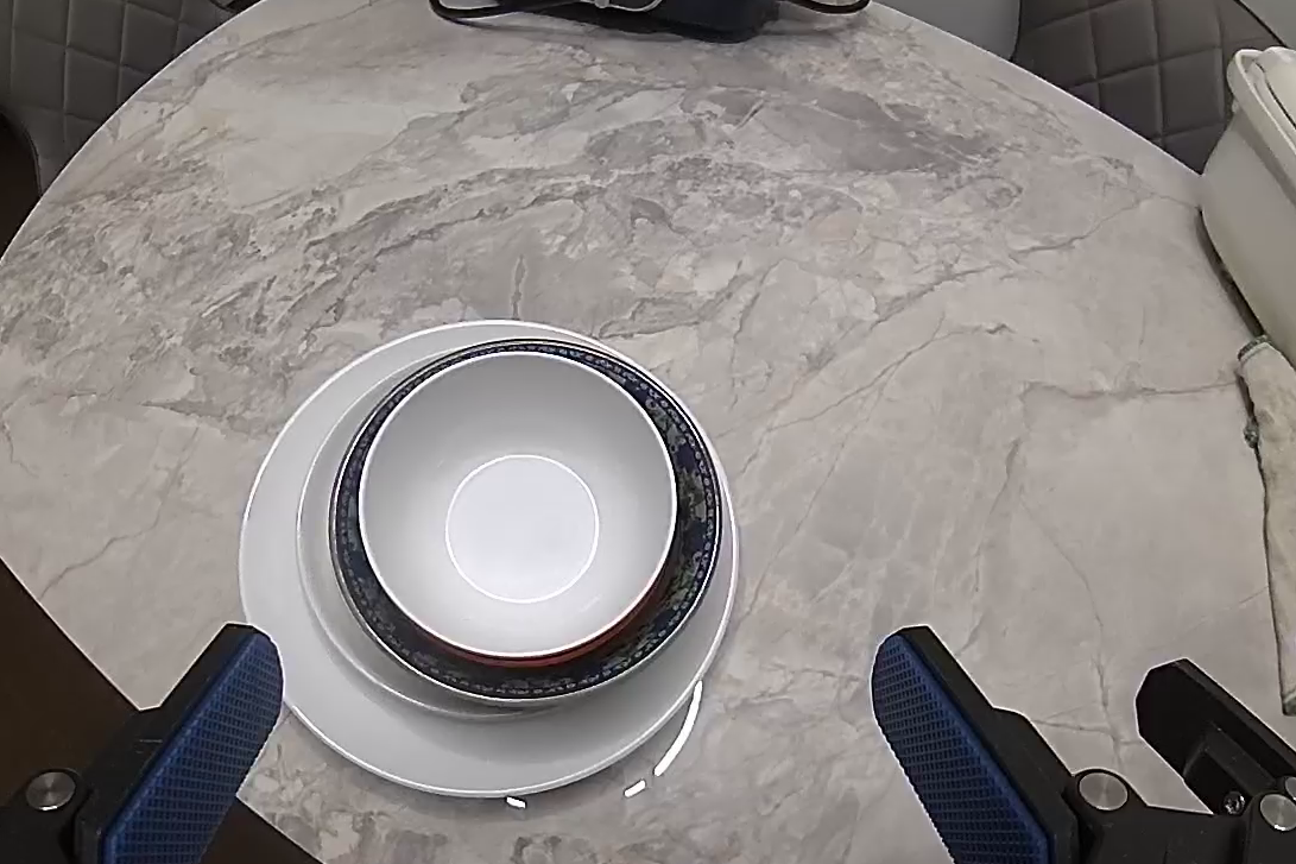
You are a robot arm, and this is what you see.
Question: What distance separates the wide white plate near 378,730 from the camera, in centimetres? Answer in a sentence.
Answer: Relative to the camera, the wide white plate near 378,730 sits at a depth of 27.4 cm.

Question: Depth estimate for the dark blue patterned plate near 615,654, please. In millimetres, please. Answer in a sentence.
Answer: The dark blue patterned plate near 615,654 lies at roughly 246 mm from the camera.

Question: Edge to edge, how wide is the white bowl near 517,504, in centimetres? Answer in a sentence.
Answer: In reality, the white bowl near 517,504 is 11.2 cm wide.

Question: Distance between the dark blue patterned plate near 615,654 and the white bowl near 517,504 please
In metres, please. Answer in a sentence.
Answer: Taking depth into account, the dark blue patterned plate near 615,654 and the white bowl near 517,504 are 0.071 m apart.

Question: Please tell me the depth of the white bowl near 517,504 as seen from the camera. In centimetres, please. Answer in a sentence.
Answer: Looking through the camera, the white bowl near 517,504 is about 28.3 cm away.

